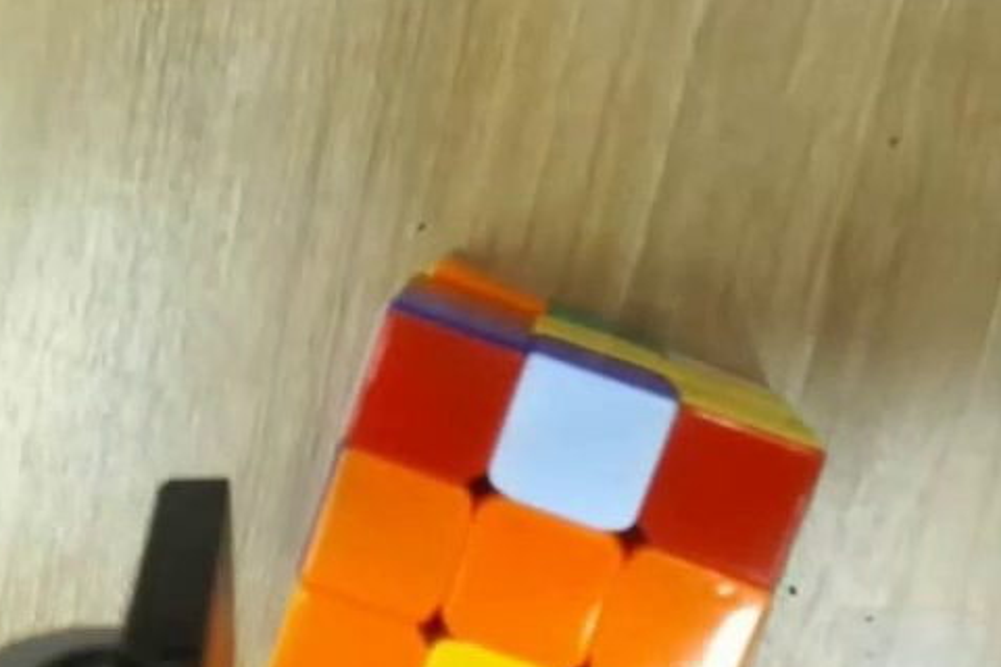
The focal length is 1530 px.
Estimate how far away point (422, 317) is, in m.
0.17
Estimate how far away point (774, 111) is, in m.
0.22
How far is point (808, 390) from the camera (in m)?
0.23
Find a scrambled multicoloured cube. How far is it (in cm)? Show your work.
Pixel: (568, 497)
Opposite edges: (332, 477), (755, 638)
Span in pixels = sqrt((755 - 332)^2 + (638 - 477)^2) = 453 px
True span: about 5.0 cm
Depth = focal length * true span / span in pixels = 1530 * 5.0 / 453 = 16.9 cm
